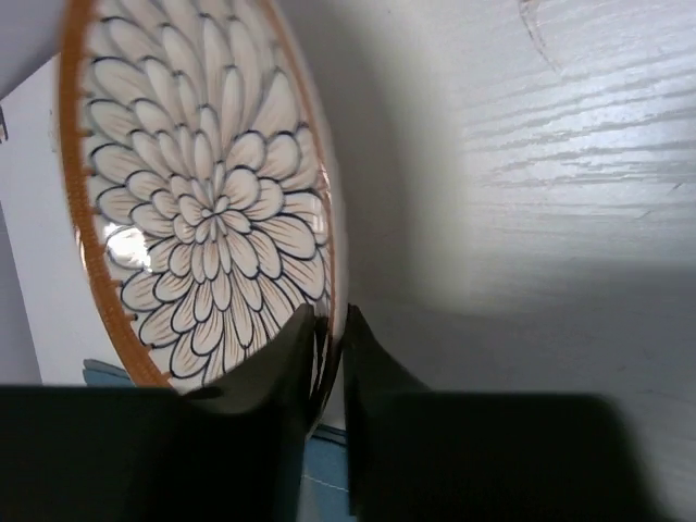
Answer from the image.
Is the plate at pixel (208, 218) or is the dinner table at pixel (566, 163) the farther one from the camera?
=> Between the plate at pixel (208, 218) and the dinner table at pixel (566, 163), the one lying at greater depth is the plate.
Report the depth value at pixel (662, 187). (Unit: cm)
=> Pixel (662, 187) lies at roughly 9.2 cm from the camera.
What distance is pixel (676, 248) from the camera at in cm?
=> Looking through the camera, pixel (676, 248) is about 9.2 cm away.
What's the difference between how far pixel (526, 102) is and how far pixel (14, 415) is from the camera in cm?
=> With pixel (14, 415) set to zero depth, pixel (526, 102) sits at 7.5 cm.
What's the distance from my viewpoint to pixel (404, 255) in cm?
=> Seen from the camera, pixel (404, 255) lies at a depth of 14.1 cm.
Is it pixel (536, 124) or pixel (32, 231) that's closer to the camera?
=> Looking at pixel (536, 124) and pixel (32, 231), the camera sits closer to pixel (536, 124).
